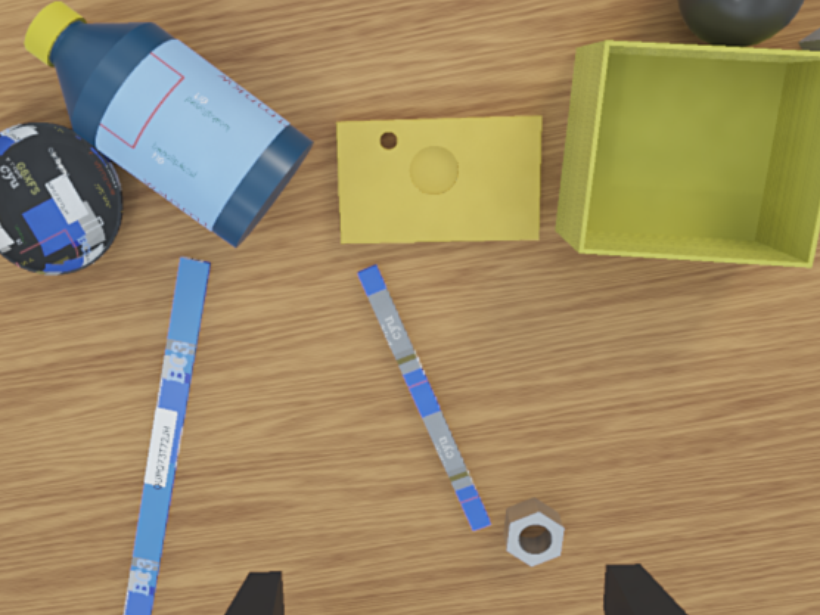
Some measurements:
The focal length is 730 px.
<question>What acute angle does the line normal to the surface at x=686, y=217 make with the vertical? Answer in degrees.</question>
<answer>0</answer>
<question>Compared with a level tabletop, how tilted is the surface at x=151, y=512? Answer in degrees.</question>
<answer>0</answer>
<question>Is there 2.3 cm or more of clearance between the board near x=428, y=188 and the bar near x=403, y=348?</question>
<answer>no</answer>
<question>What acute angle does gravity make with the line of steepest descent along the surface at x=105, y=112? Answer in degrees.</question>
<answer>74</answer>
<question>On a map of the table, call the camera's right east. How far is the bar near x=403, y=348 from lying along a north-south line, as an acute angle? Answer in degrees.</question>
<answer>21</answer>
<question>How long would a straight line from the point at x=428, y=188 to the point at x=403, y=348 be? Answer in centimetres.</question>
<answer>9.5</answer>
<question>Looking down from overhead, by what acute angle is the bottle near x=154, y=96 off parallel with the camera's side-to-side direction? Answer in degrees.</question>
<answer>37</answer>
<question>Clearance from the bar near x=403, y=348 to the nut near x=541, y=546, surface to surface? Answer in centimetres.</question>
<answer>0.9</answer>
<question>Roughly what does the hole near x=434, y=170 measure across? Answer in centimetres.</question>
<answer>2.7</answer>
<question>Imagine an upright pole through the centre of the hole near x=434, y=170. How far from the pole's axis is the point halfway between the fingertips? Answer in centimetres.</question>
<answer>3.7</answer>
